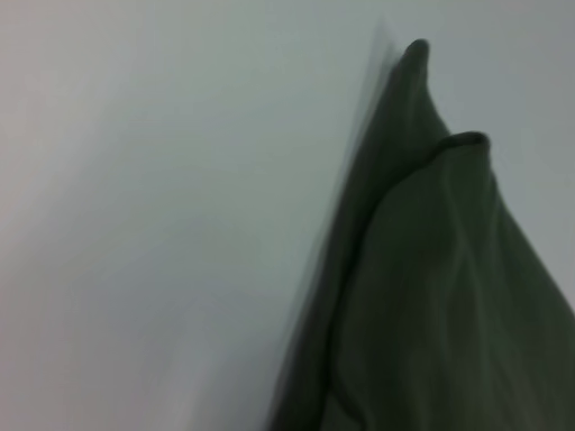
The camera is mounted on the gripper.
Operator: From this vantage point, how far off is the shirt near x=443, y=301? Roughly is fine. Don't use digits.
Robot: twenty-three centimetres
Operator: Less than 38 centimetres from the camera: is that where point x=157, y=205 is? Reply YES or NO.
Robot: YES
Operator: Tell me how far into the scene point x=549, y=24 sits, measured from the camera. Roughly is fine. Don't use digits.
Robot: fifty-six centimetres
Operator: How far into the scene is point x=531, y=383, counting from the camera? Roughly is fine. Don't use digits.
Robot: twenty-eight centimetres
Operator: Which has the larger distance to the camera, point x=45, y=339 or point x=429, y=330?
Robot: point x=429, y=330
